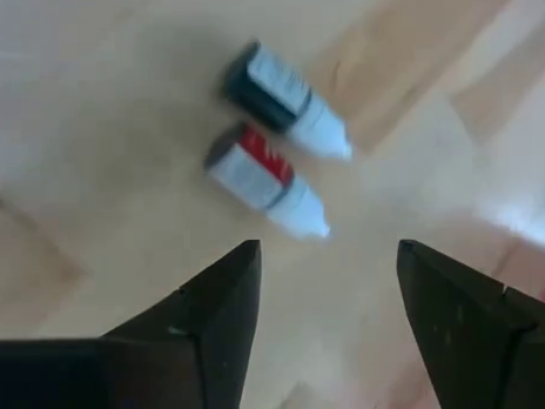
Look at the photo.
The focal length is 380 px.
Judging by the image, which way, down or up, should the white cap at <296, 213> go to reach the bottle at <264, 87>? Answer: up
Would a finger opening of 3.1 cm be too small for the white cap at <296, 213>? Write 1 for yes and 0 for no. Answer: 0
